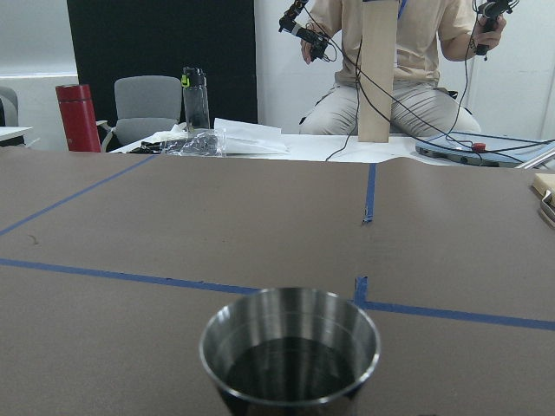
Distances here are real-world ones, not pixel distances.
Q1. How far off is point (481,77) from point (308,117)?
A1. 1.39 meters.

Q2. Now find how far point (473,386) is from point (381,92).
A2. 1.09 meters.

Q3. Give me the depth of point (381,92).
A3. 1.20 meters.

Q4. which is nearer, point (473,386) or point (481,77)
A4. Point (473,386).

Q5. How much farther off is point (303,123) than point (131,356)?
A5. 1.22 meters.

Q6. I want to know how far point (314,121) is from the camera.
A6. 1.46 meters.

